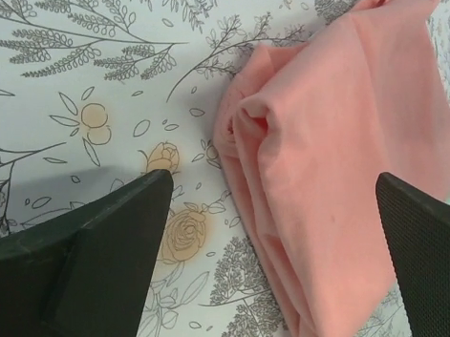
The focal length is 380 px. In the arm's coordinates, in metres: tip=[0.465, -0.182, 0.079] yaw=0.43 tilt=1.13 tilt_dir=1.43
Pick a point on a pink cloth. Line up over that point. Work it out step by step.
Pink cloth: at (330, 112)
Where the gripper would land: (186, 169)
Gap right in the image ≈ 0.071 m
Gap up in the image ≈ 0.030 m
Image right, in the arm's axes = (cos(yaw), sin(yaw)) = (cos(0.43), sin(0.43)) = (0.909, 0.417)
Image up, in the arm's axes = (-sin(yaw), cos(yaw)) = (-0.417, 0.909)
Move = gap right × image right + gap up × image up = 0.071 × (0.909, 0.417) + 0.030 × (-0.417, 0.909) = (0.052, 0.057) m
Goal = tip + move = (0.465, -0.182) + (0.052, 0.057) = (0.517, -0.125) m
Length of the move = √(0.052² + 0.057²) = 0.077 m
Lined up already (within 0.02 m)? 0.077 ≥ 0.02, so no
